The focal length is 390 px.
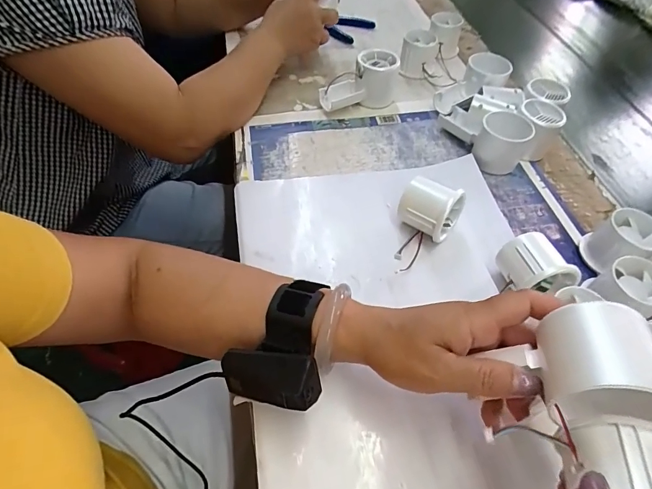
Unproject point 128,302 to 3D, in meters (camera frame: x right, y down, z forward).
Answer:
(-0.157, 0.047, 0.317)

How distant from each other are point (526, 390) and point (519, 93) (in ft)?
1.409

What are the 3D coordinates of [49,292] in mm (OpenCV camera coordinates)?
(-175, 31, 253)

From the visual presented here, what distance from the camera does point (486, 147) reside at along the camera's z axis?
47.1 centimetres

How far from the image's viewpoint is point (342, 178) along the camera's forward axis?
1.526ft

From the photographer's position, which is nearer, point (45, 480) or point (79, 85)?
point (45, 480)

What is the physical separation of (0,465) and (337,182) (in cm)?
36.5

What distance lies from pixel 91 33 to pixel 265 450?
0.404 metres

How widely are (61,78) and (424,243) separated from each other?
0.392 metres

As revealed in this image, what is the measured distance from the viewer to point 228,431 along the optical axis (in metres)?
0.461

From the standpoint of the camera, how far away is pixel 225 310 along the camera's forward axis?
0.299m

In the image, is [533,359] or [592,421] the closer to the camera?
[592,421]

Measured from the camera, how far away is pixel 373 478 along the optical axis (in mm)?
279

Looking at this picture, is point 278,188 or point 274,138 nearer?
point 278,188

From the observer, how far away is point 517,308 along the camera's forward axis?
0.238 metres

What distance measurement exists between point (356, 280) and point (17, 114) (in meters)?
0.423

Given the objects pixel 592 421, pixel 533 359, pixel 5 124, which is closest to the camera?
pixel 592 421

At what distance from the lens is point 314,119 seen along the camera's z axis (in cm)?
53.4

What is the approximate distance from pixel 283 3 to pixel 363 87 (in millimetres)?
156

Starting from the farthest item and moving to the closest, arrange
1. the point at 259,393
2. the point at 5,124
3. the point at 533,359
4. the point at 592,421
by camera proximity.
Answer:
the point at 5,124 > the point at 259,393 > the point at 533,359 > the point at 592,421

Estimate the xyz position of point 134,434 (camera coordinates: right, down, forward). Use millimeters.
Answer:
(-201, 201, 416)

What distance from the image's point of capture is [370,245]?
0.405 meters

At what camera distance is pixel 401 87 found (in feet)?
1.887
